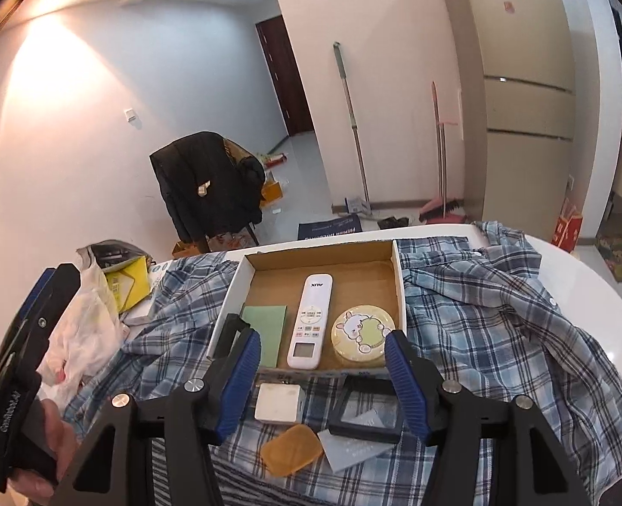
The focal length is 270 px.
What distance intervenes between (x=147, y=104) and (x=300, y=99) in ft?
9.082

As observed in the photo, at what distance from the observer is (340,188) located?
1.823 m

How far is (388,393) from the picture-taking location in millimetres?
249

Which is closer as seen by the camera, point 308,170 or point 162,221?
point 162,221

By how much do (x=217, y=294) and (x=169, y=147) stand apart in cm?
130.3

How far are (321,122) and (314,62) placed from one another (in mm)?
404

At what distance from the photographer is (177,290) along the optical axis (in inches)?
18.79

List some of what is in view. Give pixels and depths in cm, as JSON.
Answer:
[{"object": "white square block", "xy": [278, 403], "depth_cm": 25.3}, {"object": "open cardboard box", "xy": [321, 248], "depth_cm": 39.1}, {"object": "yellow packet", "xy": [128, 284], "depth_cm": 49.7}, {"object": "round yellow tin", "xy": [362, 334], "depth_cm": 26.4}, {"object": "black jacket", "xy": [209, 185], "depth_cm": 140.7}, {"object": "amber slab", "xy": [291, 450], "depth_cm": 21.2}]

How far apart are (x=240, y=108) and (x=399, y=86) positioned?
7.685 ft

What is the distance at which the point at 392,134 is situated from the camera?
1463 millimetres

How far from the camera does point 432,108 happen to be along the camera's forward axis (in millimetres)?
1280

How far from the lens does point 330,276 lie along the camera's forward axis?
0.379 m

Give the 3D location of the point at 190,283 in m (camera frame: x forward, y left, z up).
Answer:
(0.470, 0.232, -0.056)

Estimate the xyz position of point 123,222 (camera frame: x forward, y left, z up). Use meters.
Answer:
(1.516, 1.323, 0.232)

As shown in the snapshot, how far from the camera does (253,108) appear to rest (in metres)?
3.198

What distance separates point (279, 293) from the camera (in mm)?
397

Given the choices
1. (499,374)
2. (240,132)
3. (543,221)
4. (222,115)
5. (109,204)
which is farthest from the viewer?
(240,132)

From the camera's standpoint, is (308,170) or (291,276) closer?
(291,276)
